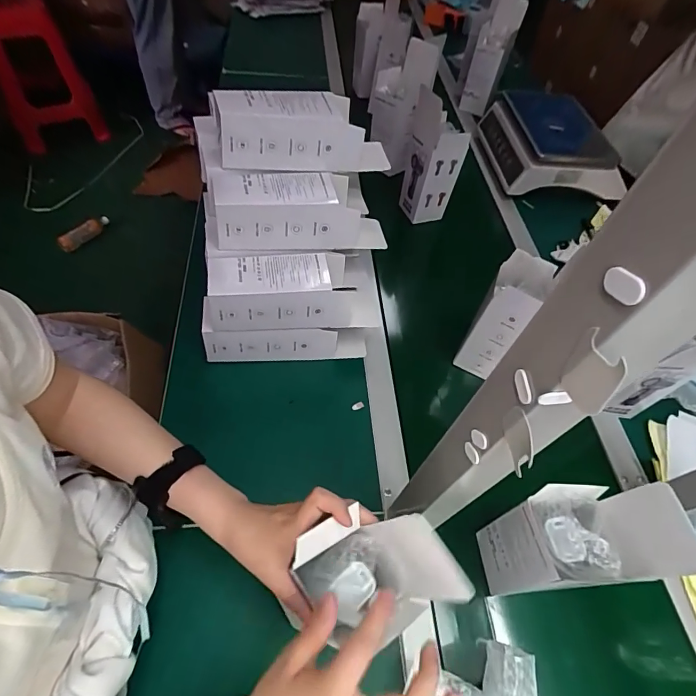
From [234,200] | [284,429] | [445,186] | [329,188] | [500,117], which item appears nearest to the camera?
[234,200]

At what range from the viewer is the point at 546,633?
0.742 meters

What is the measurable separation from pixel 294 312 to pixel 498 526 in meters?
0.368

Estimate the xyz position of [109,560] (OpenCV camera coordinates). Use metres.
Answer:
(-0.211, 0.188, 0.368)

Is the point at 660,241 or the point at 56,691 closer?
the point at 660,241

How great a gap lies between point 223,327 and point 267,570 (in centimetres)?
33.2

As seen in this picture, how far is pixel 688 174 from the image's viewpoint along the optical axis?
0.417 feet

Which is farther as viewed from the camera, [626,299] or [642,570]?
[642,570]

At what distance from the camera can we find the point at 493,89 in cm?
109.3

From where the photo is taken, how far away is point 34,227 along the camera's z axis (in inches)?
69.82

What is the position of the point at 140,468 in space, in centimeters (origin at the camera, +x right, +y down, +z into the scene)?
(-19.3, 11.2, 38.7)

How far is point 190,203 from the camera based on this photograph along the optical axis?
1944mm

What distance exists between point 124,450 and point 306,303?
0.933ft

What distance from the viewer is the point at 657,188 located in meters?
0.137

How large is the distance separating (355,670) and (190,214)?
6.636ft

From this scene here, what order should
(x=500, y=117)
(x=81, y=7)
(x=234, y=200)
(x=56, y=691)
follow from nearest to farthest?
(x=56, y=691), (x=234, y=200), (x=500, y=117), (x=81, y=7)

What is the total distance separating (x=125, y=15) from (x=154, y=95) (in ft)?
1.252

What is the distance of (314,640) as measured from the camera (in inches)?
10.68

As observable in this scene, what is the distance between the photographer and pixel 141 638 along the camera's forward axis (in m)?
0.351

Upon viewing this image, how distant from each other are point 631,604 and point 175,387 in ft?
2.619

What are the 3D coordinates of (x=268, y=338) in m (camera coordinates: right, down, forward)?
(-0.117, -0.014, 0.608)

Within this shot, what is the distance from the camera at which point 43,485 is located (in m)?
0.247

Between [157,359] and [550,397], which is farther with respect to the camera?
[157,359]
